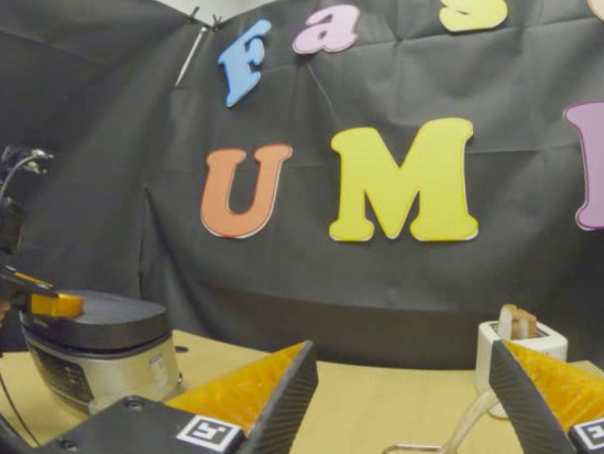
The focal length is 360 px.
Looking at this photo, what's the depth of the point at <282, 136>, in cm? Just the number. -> 103.3
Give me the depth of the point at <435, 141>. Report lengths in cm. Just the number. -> 73.6
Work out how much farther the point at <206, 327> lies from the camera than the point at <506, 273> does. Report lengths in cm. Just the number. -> 46.1
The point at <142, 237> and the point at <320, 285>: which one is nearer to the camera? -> point at <320, 285>
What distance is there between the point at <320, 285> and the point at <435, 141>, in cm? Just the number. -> 46.1
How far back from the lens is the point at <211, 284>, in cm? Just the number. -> 105.1
